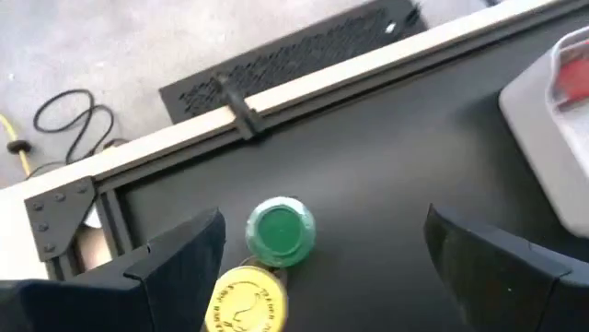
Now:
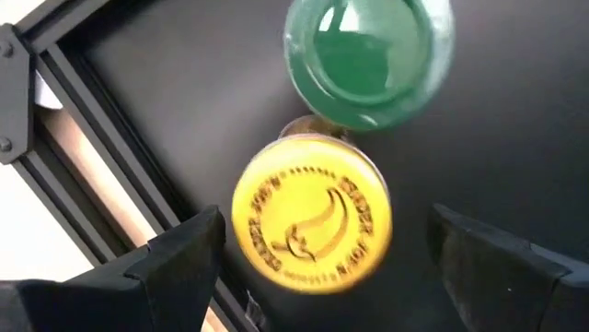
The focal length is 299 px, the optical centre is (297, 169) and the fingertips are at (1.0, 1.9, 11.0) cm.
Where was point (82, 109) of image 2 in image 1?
[113, 230]
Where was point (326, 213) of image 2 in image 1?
[252, 307]
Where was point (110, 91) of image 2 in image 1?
[132, 220]
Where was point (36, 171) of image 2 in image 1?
[60, 269]
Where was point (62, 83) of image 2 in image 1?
[107, 212]
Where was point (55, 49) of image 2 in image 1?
[112, 192]
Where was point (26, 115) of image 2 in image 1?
[74, 229]
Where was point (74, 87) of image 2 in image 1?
[113, 215]
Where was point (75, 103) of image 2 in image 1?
[110, 226]
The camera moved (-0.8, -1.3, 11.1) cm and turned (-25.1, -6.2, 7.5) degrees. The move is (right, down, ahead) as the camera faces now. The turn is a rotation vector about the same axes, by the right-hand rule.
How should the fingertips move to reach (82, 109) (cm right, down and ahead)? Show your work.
In image 1: (113, 230)
Lens distortion: small
Corrected for the turn = (113, 230) rotated by (25.1, 6.2, -7.5) degrees = (157, 118)
Shift in x = 157 - 82 = 75 px
Pixels from centre = 157 - 297 = -140 px
Depth = (focal length * move right - pixels from centre * move ahead) / shift = (299 * (-0.8) - (-140) * 11.1) / 75 = (-239.2 - (-1554)) / 75 = 1314.8 / 75 = 17.5 cm
Right of the camera ≈ -12.8 cm
Down from the camera ≈ -3.5 cm
Offset = (right, down, depth) - fingertips = (-12.8, -3.5, 17.5) - (1.0, 1.9, 11.0) = (-13.8, -5.4, 6.5) cm
Between the fingers? no
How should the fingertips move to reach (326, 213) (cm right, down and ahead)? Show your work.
In image 1: (252, 307)
Lens distortion: small
Corrected for the turn = (252, 307) rotated by (25.1, 6.2, -7.5) degrees = (296, 169)
Shift in y = 169 - 213 = -44 px
Pixels from centre = 169 - 169 = 0 px
Depth = (focal length * move down - pixels from centre * move ahead) / shift = (299 * (-1.3) - 0 * 11.1) / (-44) = (-388.7 - 0) / (-44) = -388.7 / (-44) = 8.8 cm
Right of the camera = (x - centre x) * depth / focal length = (326 - 297) * 8.8 / 299 = 0.9 cm
Down from the camera = (y - centre y) * depth / focal length = (213 - 169) * 8.8 / 299 = 1.3 cm
Offset = (right, down, depth) - fingertips = (0.9, 1.3, 8.8) - (1.0, 1.9, 11.0) = (-0.1, -0.6, -2.2) cm
Between the fingers? maybe
